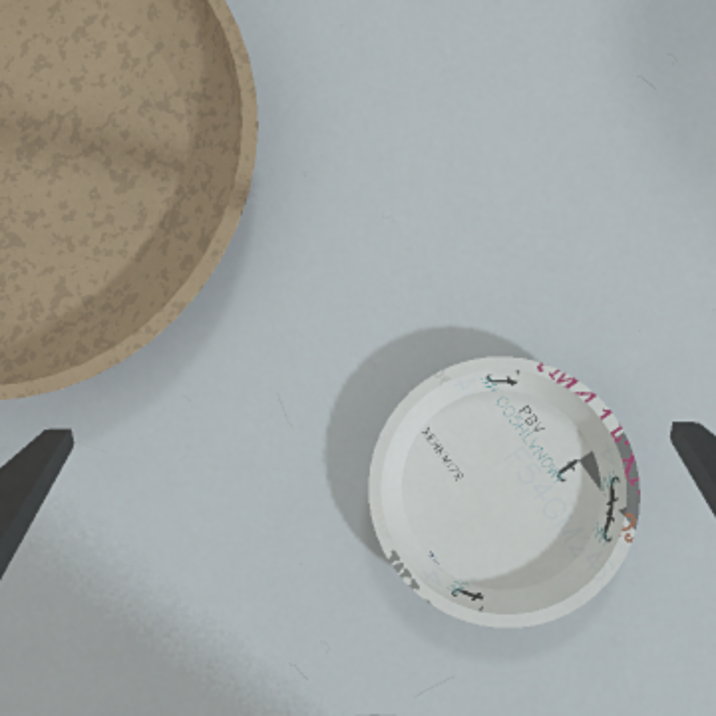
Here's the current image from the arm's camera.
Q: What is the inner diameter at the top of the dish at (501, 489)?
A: 6.5 centimeters
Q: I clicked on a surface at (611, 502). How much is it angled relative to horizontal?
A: 55°
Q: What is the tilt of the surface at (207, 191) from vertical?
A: 66°
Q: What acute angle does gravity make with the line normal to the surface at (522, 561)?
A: 0°
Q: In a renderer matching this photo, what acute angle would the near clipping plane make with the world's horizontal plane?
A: 10°
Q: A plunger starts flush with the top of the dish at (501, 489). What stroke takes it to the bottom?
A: 0.8 centimeters
